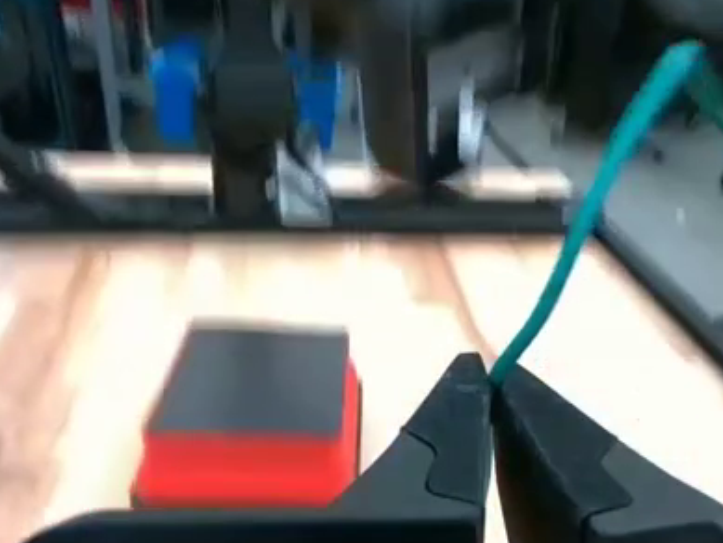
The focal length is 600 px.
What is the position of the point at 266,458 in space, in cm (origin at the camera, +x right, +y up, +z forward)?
(-4.5, -9.0, 29.7)

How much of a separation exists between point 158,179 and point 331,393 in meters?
0.43

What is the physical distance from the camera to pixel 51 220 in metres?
0.55

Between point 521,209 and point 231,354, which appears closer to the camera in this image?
point 231,354

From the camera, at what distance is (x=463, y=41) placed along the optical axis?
13.9cm

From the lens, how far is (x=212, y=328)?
14.42 inches

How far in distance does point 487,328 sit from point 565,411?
1.322ft

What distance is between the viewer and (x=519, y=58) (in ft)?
0.54

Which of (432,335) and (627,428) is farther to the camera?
(432,335)

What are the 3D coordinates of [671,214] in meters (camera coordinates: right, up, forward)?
(1.469, 0.271, 2.692)

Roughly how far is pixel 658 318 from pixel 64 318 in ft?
1.55

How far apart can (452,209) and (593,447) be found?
22.67 inches

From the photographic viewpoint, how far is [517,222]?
0.62 meters

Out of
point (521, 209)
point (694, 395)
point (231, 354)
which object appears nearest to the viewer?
point (231, 354)

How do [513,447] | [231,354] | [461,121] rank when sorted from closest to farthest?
[513,447], [461,121], [231,354]

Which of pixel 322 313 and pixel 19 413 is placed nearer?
pixel 19 413

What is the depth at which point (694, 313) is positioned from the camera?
19.22 inches

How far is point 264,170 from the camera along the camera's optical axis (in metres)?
0.56

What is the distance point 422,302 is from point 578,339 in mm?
131

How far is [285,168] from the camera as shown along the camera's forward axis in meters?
0.60

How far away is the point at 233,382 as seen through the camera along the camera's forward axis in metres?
0.33

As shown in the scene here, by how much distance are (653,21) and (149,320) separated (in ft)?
1.31

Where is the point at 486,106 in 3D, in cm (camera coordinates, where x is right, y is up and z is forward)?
(3.3, 4.3, 15.7)
